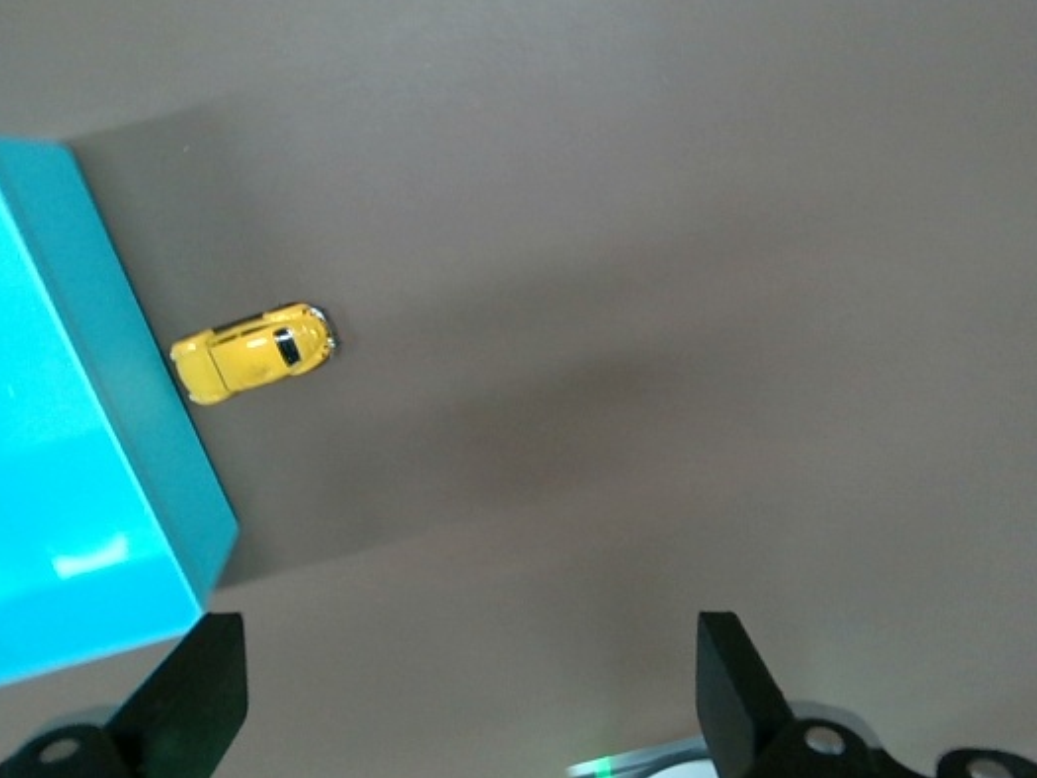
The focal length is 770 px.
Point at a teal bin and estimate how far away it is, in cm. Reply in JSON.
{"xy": [62, 520], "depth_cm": 56.9}
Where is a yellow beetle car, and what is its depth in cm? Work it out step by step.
Location: (232, 358)
Edge pixels: (179, 377), (331, 326)
Size in the image = √((331 - 179)² + (377 - 326)²) = 160 px
Actual size ≈ 10.7 cm
Depth = focal length · actual size / size in the image = 770 · 10.7 / 160 = 51.5 cm
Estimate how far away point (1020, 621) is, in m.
0.614
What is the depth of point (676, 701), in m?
0.630
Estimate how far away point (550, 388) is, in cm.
54.6
